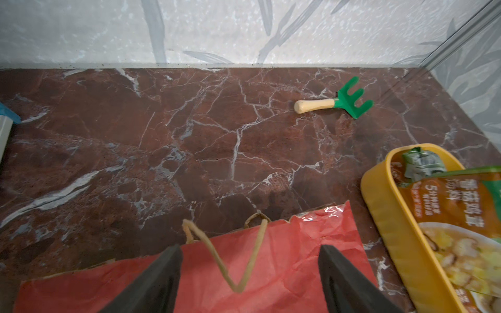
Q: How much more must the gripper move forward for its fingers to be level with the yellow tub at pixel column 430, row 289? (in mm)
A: 53 mm.
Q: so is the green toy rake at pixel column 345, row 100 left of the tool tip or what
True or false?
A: False.
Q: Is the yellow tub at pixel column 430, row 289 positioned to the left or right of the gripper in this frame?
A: Right.
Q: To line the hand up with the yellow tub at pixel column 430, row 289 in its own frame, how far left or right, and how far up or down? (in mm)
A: Right 211 mm / down 135 mm.
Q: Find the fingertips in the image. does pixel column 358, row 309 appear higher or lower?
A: Lower.
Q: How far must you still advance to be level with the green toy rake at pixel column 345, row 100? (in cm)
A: 32.1 cm.
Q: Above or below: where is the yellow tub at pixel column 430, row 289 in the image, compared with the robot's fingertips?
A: Below.
